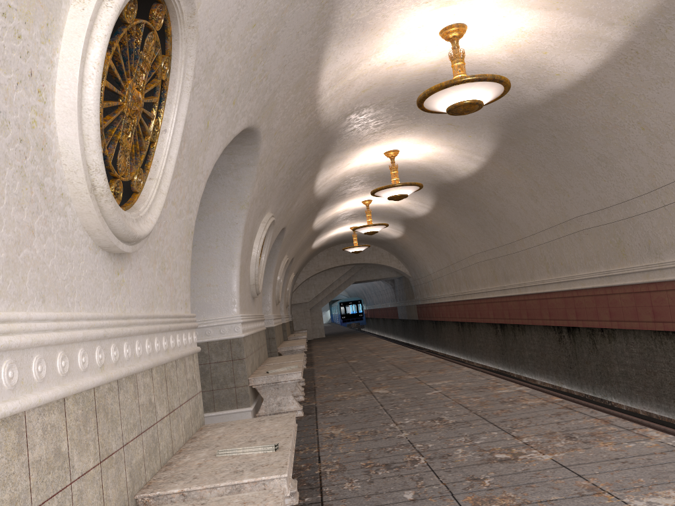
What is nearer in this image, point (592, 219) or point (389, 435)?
point (389, 435)

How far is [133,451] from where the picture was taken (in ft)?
7.79

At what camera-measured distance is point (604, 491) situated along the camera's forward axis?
122 inches

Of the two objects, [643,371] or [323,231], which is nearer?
[643,371]

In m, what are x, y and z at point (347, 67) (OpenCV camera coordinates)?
(0.10, -1.99, 6.27)

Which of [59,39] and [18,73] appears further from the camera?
[59,39]

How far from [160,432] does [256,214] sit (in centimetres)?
460

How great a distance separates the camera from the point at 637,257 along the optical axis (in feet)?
27.7

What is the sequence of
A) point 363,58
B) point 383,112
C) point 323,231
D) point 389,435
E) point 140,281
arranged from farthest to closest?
1. point 323,231
2. point 383,112
3. point 363,58
4. point 389,435
5. point 140,281

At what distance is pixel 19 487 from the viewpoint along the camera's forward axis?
1.47m

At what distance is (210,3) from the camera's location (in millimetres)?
3000

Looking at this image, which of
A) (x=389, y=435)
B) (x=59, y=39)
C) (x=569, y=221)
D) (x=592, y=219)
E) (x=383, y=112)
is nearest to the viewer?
(x=59, y=39)

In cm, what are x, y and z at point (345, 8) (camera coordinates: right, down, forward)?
(6, -206, 491)

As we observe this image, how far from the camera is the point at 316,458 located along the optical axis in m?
4.59

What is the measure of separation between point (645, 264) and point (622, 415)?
214 centimetres

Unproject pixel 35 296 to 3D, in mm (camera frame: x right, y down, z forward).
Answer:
(-873, 125, 1689)

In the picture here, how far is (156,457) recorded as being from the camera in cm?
269

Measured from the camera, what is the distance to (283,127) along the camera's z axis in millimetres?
6192

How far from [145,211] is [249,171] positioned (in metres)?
3.57

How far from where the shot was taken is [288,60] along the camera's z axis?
486 cm

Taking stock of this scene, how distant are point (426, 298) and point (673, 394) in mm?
15502

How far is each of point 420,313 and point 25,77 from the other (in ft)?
80.1

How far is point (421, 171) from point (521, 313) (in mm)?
4005
